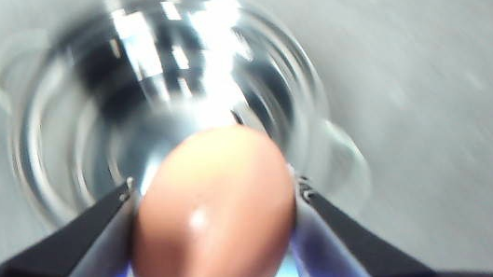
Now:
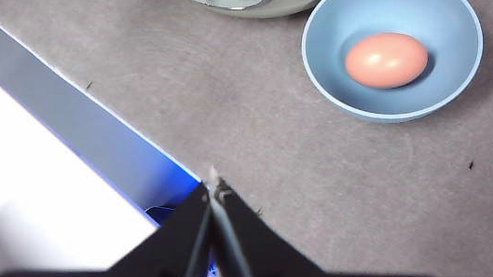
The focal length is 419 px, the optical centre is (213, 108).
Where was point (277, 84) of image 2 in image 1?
out of view
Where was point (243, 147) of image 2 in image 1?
out of view
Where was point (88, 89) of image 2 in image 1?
out of view
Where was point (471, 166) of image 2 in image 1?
out of view
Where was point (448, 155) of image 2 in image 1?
out of view
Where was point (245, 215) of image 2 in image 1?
on the gripper
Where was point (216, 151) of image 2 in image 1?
out of view
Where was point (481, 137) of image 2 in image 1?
out of view
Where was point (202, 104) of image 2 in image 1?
out of view
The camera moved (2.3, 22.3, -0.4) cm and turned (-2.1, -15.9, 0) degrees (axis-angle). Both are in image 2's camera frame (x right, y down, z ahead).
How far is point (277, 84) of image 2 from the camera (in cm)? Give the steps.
Same point in image 1: out of view, so can't triangulate
Estimated depth: about 37.9 cm
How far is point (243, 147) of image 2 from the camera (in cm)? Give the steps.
Same point in image 1: out of view, so can't triangulate
Estimated depth: about 36.6 cm
